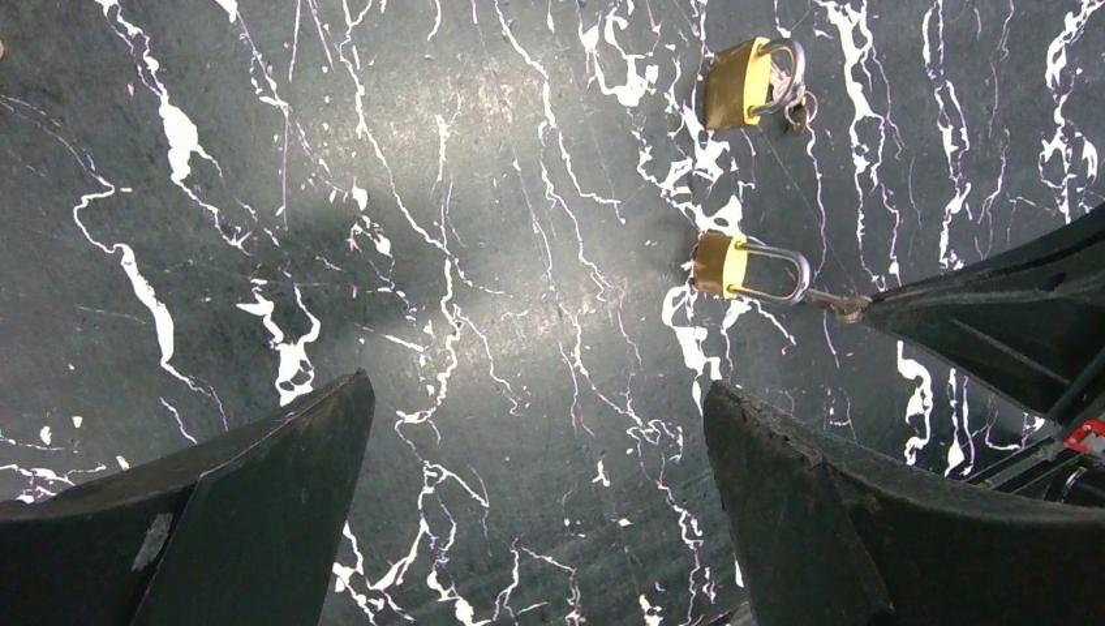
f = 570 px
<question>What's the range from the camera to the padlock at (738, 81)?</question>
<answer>25.1 cm</answer>
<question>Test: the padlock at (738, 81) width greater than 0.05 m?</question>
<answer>no</answer>
